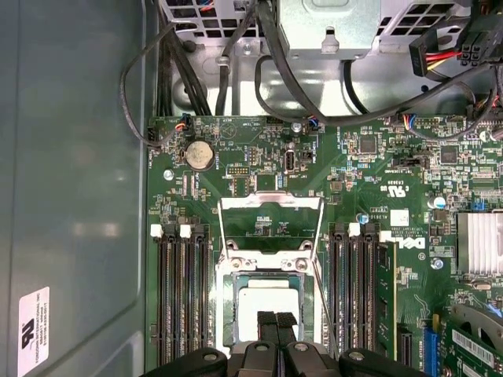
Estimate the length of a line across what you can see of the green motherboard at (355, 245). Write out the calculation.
True size ≈ 22.7 cm
Edges: (147, 242), (473, 248)
Size in pixels = √((473 − 147)² + (248 − 242)²) = 326 px
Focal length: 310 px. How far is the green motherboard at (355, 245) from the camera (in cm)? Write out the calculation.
Depth = focal length × true size ÷ size in pixels = 310 × 22.7 ÷ 326 = 21.6 cm
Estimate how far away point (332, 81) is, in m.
0.241
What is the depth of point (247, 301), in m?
0.217
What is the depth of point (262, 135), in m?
0.229
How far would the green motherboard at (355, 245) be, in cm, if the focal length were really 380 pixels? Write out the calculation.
Depth = focal length × true size ÷ size in pixels = 380 × 22.7 ÷ 326 = 26.5 cm
